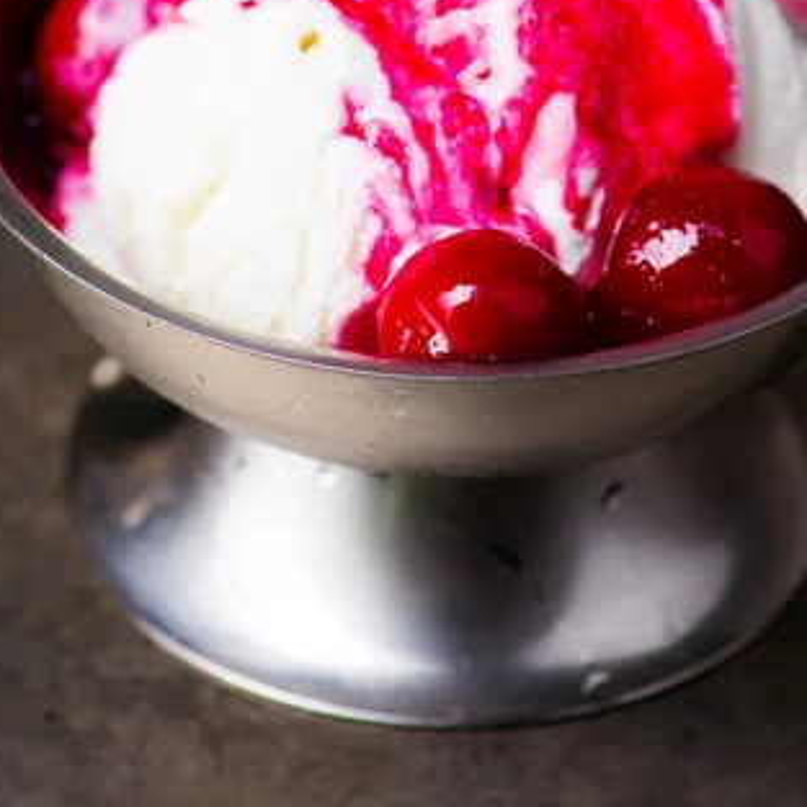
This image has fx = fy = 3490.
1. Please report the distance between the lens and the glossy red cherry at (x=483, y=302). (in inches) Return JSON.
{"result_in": 14.3}
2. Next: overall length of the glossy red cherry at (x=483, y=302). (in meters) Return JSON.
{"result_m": 0.021}
